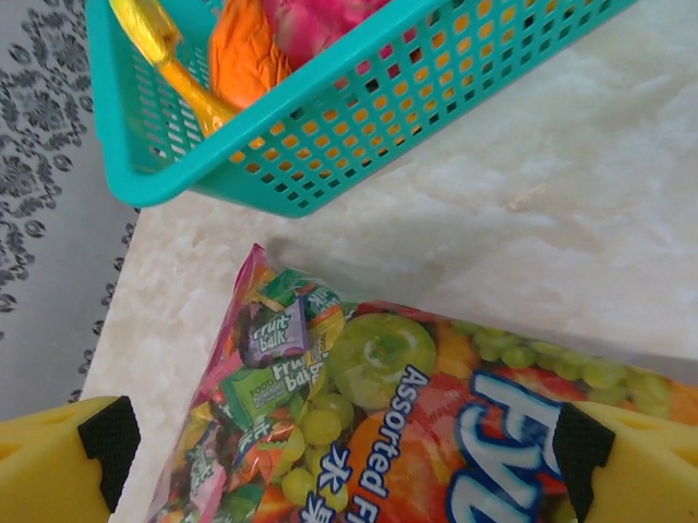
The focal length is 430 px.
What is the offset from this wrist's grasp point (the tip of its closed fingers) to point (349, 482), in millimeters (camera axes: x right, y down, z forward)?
(2, 41, 54)

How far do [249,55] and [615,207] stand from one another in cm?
21.2

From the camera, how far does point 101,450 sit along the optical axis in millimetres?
82

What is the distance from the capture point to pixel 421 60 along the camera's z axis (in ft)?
0.593

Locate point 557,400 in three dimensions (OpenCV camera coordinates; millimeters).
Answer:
(72, 45, 142)

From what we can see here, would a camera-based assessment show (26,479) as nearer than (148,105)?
Yes

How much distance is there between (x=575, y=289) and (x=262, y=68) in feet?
0.678

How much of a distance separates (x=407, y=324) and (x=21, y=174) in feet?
1.035

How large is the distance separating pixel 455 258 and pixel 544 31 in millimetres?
119

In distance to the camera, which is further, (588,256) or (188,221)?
(188,221)

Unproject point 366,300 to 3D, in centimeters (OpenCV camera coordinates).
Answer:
(1.1, 1.6, 19.5)

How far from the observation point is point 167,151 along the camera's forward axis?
0.214m

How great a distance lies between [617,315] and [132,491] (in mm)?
273

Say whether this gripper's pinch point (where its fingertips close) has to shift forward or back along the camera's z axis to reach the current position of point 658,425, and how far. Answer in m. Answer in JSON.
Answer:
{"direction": "back", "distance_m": 0.017}

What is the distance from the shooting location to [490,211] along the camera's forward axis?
217 millimetres

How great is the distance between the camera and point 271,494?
0.515 feet

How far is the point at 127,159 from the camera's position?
0.185 meters

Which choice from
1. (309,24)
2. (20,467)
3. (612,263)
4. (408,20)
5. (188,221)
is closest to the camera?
(20,467)

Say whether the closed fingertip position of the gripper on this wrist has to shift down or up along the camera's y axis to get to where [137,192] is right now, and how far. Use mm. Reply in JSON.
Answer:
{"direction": "up", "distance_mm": 64}

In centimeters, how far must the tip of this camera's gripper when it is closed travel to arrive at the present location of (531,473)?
7.7

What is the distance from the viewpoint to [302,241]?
262mm

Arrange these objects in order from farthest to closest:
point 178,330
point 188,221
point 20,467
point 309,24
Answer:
1. point 188,221
2. point 178,330
3. point 309,24
4. point 20,467

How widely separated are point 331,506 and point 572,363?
0.099 meters

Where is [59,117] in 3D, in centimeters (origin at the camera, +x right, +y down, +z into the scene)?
(-22.8, -12.0, 34.3)

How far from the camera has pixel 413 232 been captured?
232mm

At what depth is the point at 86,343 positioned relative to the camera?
35.7cm
